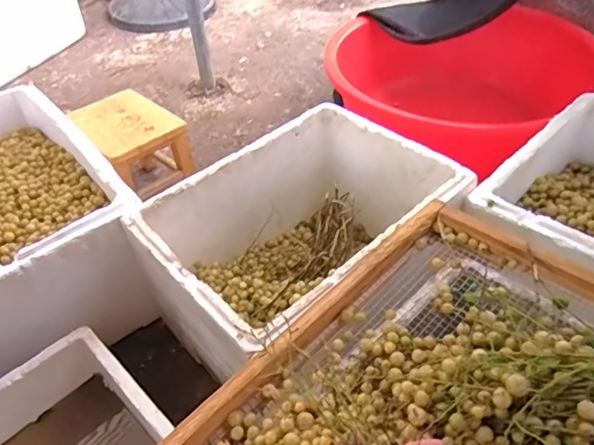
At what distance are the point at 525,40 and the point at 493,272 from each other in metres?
0.779

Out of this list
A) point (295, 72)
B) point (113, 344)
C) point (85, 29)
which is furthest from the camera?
point (85, 29)

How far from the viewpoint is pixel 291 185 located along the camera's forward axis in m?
1.045

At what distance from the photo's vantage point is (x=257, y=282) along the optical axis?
0.888 meters

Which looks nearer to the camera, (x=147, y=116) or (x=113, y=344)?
(x=113, y=344)

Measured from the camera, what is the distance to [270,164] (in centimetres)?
97.0

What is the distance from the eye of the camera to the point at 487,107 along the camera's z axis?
4.369 ft

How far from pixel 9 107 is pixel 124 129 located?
24.9 cm

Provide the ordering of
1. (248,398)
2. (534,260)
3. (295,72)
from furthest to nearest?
(295,72)
(534,260)
(248,398)

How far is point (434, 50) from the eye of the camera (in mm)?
1323

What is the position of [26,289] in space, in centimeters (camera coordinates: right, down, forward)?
(-41.3, 10.2, 78.2)

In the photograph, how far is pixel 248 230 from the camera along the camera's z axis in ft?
3.449

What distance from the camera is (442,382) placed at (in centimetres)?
53.2

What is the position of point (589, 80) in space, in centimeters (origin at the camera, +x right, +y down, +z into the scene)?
(64.1, -31.2, 112.5)

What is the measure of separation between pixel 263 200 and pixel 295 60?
79.5 cm

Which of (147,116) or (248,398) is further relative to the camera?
(147,116)

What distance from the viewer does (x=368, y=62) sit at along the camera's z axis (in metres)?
1.407

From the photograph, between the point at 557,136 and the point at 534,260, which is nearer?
the point at 534,260

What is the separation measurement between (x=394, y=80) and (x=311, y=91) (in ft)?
0.846

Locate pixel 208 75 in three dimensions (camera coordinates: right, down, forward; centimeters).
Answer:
(-26.6, -44.1, 153.4)

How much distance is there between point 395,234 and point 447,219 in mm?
74

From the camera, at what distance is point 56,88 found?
1.663 metres

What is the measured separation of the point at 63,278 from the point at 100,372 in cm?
18.2
